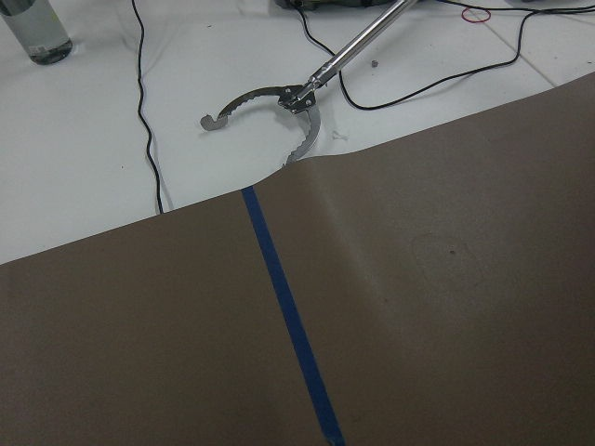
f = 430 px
Find which of point (x=156, y=79) and point (x=543, y=127) lies farther from the camera. -> point (x=156, y=79)
Tell me the distance from the viewpoint to point (x=389, y=102). Answer in centimeters. No need to be exact. Say it as you would aloud. -> fifty-five centimetres
How far away does point (x=14, y=89) sit from the point where this was shot? Answer in centimeters. No need to be exact. Say it as you would aloud. -> sixty-five centimetres
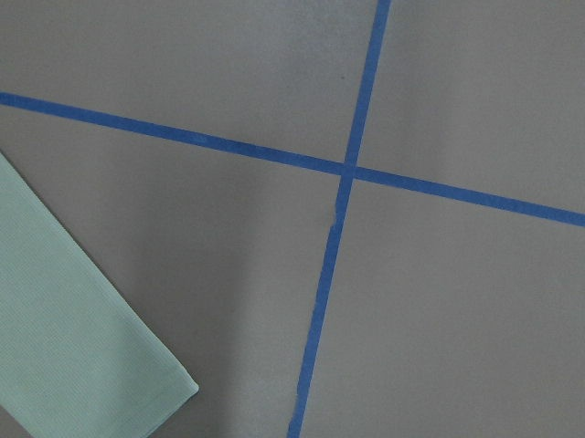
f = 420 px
Tell me the distance from the viewpoint to point (x=355, y=46). Answer in centimeters. No need to be exact. Say it as you would aloud. -> thirty-four centimetres
How far away does point (x=29, y=219) sit from the point where this was shot? Answer in centimeters. No need to be exact. Say it as you would aloud. -> thirty-three centimetres
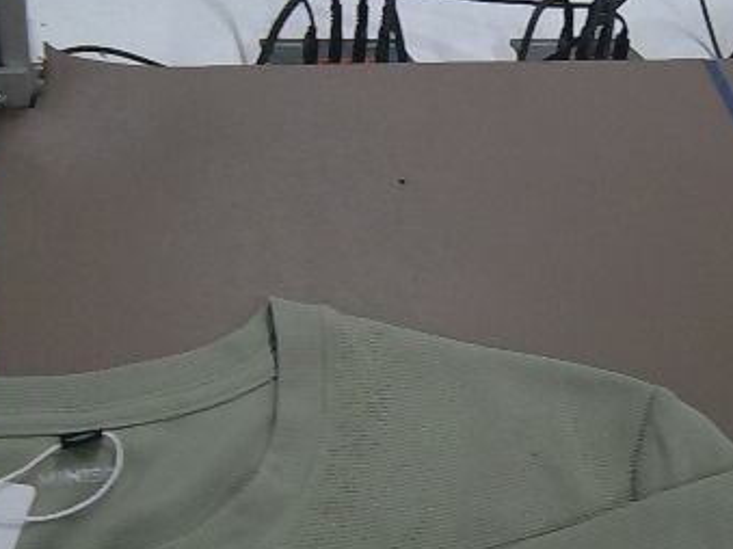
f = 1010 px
Tell me the distance from the viewpoint to point (x=718, y=210). Answer in centimeters. No need to be exact. Say it as you would aloud. -> fifty-two centimetres
How far away does point (x=249, y=221) sit from the point where this was shot? Answer in centimeters. No need to be exact. Say it as you would aloud. -> forty-five centimetres
